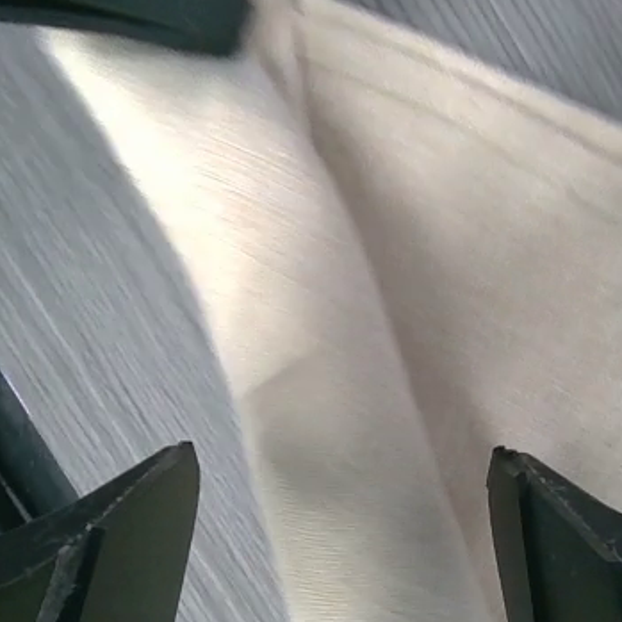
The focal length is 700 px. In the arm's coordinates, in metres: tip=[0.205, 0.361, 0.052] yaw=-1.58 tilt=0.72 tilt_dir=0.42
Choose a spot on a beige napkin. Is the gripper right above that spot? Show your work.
Beige napkin: at (448, 264)
Spot straight below the gripper: (363, 451)
Gap right in the image ≈ 0.012 m
Gap up in the image ≈ 0.041 m
Image right, in the arm's axes = (cos(yaw), sin(yaw)) = (cos(-1.58), sin(-1.58)) = (-0.009, -1.000)
Image up, in the arm's axes = (-sin(yaw), cos(yaw)) = (1.000, -0.009)
Move = gap right × image right + gap up × image up = 0.012 × (-0.009, -1.000) + 0.041 × (1.000, -0.009) = (0.041, -0.012) m
Target = tip + move = (0.205, 0.361) + (0.041, -0.012) = (0.246, 0.349) m
Distance to move = √(0.041² + (-0.012)²) = 0.043 m
Lined up (within 0.02 m)? 0.043 ≥ 0.02, so no
